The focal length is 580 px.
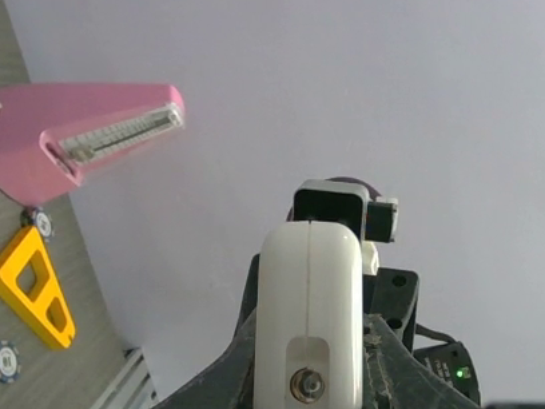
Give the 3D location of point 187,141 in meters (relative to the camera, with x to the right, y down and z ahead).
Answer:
(-0.112, -0.084, 0.804)

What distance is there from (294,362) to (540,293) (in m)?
0.811

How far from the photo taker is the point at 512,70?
29.56 inches

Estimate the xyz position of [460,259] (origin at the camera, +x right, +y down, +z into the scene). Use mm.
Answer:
(268, 79, 796)

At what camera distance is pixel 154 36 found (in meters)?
0.787

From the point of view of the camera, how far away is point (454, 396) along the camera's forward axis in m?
0.084

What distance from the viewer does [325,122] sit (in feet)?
2.572

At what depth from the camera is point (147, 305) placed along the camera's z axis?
0.847 metres

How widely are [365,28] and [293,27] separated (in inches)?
3.69

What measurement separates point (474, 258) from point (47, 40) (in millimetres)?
643

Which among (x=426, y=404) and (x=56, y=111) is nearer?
(x=426, y=404)

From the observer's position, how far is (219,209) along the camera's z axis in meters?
0.815

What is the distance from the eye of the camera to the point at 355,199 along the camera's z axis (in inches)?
13.07

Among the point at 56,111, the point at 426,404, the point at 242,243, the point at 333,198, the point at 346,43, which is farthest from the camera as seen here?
the point at 242,243

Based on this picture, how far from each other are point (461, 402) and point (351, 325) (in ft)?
0.066

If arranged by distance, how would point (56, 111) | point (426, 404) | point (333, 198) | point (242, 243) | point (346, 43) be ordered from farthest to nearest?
point (242, 243), point (346, 43), point (56, 111), point (333, 198), point (426, 404)

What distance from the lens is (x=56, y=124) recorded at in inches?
24.26

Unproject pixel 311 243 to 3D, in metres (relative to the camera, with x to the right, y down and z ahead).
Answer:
(0.006, 0.006, 0.092)

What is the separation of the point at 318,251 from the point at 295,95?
2.320 ft

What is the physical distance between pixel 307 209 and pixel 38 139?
0.377 metres

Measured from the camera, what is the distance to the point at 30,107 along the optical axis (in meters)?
0.635
